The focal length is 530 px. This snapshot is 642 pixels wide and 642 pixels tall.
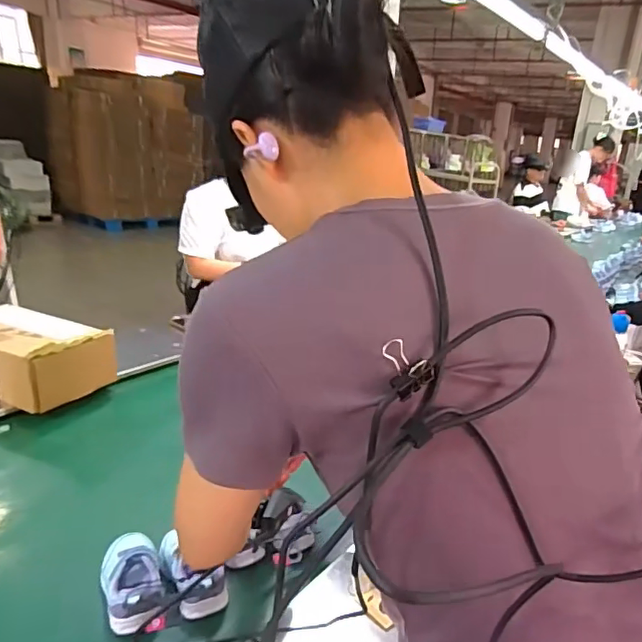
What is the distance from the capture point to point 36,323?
1.284m

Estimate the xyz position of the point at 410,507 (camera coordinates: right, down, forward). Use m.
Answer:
(0.059, 0.122, 0.326)

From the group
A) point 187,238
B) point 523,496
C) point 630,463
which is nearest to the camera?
point 523,496

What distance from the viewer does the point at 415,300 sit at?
1.119 feet

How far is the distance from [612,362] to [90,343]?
104.4 cm

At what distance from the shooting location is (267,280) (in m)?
0.355

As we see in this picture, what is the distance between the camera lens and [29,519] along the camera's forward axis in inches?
35.74

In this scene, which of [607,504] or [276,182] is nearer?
[607,504]

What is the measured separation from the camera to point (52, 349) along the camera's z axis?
1.112 meters

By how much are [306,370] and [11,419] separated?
99.8 centimetres

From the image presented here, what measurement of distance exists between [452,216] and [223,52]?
0.220 m

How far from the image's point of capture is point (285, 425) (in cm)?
35.1

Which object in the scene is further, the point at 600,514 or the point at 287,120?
the point at 287,120

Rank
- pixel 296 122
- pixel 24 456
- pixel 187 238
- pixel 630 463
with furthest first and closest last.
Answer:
pixel 187 238, pixel 24 456, pixel 296 122, pixel 630 463

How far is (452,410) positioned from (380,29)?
0.265m

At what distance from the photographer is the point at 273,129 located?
449 millimetres

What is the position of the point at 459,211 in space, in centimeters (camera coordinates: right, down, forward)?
(10.9, -8.2, 40.1)

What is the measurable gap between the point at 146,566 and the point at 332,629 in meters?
0.263

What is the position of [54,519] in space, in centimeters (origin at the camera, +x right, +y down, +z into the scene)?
(-41.5, 32.5, 90.2)

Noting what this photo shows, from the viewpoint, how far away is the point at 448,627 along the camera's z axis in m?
0.342

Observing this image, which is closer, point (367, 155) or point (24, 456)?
point (367, 155)

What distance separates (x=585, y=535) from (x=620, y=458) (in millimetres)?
68

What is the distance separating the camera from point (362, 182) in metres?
0.429
